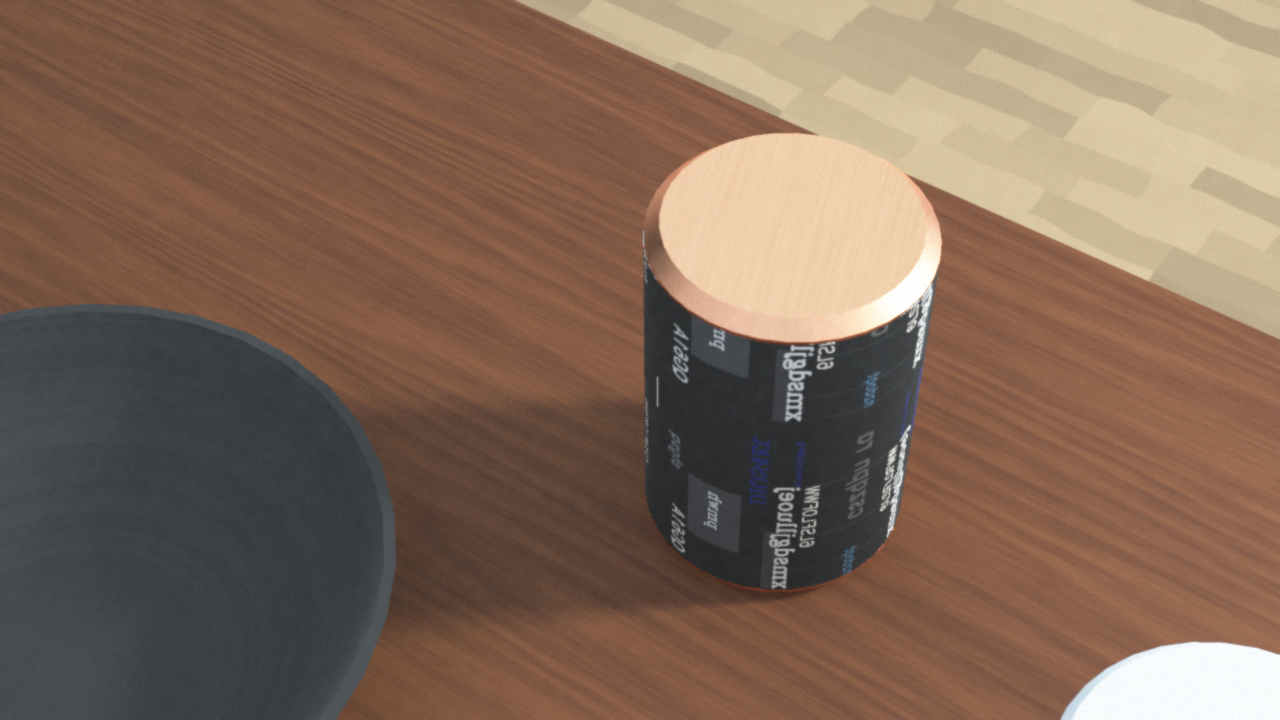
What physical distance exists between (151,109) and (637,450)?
23.4 cm

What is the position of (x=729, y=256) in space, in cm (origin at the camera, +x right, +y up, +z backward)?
(2.2, 2.5, -44.3)

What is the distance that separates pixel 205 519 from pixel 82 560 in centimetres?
3.6

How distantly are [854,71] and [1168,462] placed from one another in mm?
1331

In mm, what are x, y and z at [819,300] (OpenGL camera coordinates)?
(43, 14, -433)

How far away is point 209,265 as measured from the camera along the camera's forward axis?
59.8cm

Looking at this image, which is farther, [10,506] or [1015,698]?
[10,506]

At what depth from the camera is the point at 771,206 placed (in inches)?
17.92

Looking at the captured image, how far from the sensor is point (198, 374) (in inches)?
20.41

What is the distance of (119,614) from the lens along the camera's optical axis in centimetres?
50.2

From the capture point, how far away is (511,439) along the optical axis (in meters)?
0.55

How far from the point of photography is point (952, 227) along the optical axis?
0.61 m

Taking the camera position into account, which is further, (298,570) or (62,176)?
(62,176)

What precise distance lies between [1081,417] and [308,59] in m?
0.31

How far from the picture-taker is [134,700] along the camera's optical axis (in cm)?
48.4

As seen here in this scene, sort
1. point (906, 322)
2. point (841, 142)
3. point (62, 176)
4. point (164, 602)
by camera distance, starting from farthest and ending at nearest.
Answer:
point (62, 176)
point (164, 602)
point (841, 142)
point (906, 322)

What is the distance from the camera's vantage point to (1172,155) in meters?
1.74
